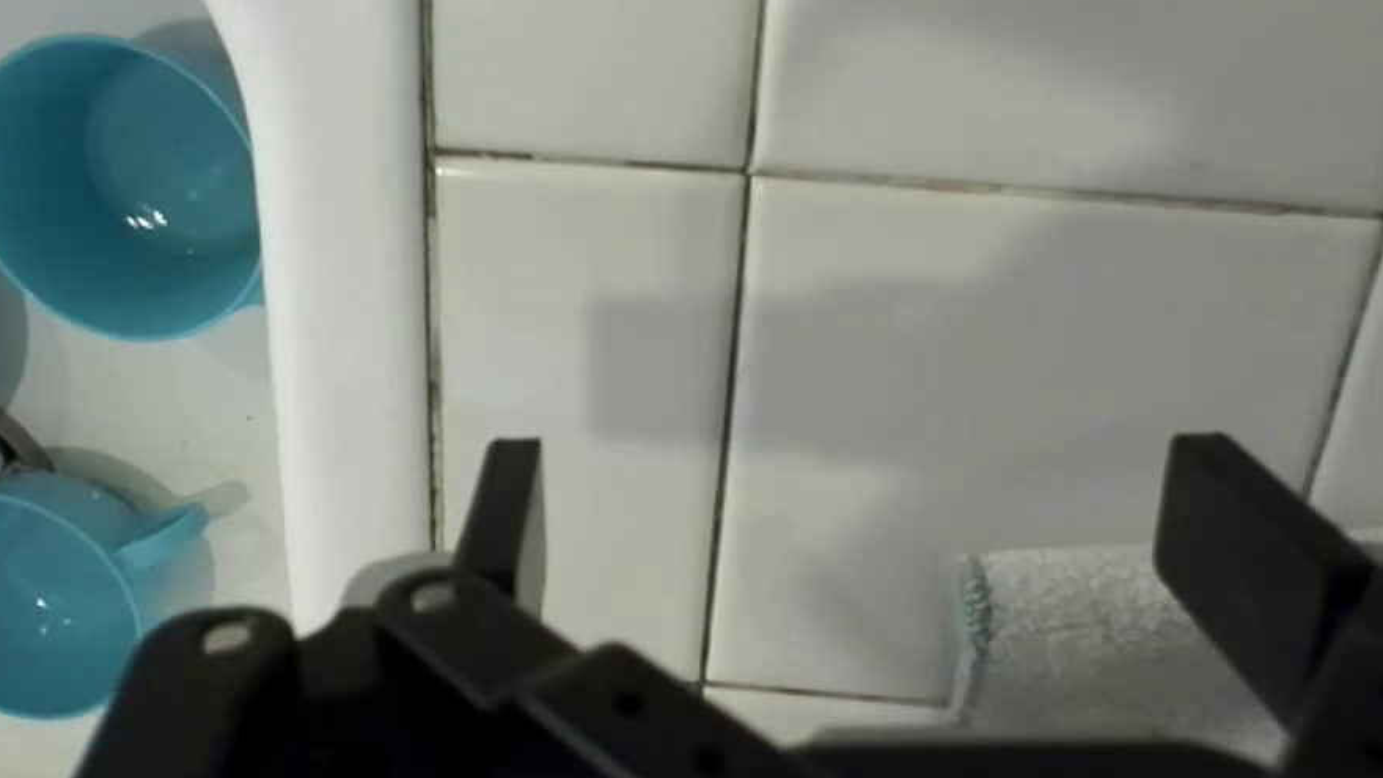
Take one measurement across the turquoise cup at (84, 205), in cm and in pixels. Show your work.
True size ≈ 9.2 cm
Edge pixels: (59, 36), (104, 334)
Size in the image = sqrt((104 - 59)^2 + (334 - 36)^2) = 301 px
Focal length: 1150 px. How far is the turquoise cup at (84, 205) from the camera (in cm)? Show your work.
Distance = focal length * true size / size in the image = 1150 * 9.2 / 301 = 35.1 cm
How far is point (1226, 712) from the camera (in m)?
0.236
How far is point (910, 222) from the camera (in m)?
0.203
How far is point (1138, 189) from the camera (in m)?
0.198
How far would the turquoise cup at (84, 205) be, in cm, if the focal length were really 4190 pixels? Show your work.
Distance = focal length * true size / size in the image = 4190 * 9.2 / 301 = 128.1 cm
